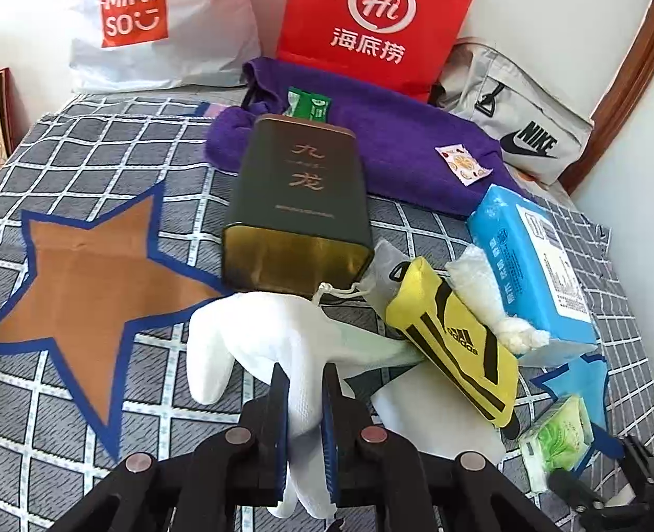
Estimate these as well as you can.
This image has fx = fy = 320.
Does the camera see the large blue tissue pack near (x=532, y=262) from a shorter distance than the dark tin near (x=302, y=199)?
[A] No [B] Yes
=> A
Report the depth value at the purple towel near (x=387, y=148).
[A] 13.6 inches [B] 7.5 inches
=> A
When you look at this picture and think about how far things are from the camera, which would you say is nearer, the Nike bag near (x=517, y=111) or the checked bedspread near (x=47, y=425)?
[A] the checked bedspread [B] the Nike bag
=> A
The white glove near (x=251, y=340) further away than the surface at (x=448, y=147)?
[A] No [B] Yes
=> A
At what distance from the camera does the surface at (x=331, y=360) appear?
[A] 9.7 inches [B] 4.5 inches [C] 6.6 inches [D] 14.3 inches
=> B
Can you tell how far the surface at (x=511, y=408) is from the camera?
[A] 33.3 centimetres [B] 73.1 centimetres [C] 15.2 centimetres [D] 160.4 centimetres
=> C
